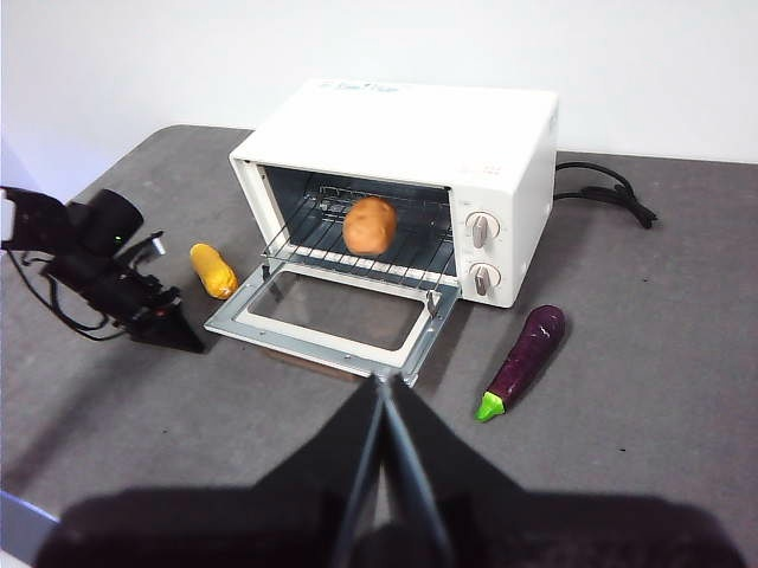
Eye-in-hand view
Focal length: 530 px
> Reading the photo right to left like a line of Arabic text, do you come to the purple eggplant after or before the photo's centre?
before
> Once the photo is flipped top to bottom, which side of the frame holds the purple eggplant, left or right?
right
